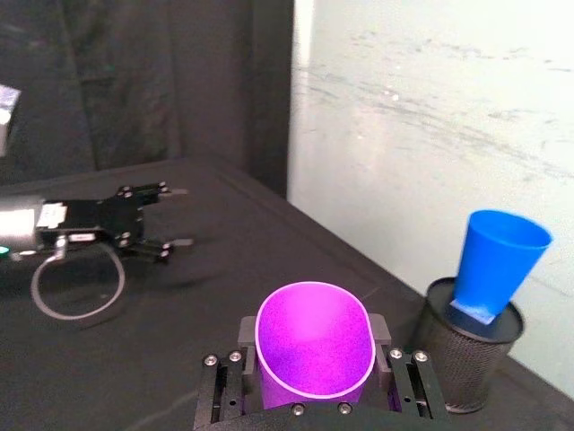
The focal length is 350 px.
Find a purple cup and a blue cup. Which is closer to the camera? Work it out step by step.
Purple cup: at (314, 334), depth: about 17.3 cm
Blue cup: at (505, 244), depth: about 27.4 cm
Comparison: 17.3 < 27.4
Closer: purple cup
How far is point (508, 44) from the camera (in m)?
0.554
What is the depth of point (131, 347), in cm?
37.5
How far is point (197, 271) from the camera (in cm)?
49.3
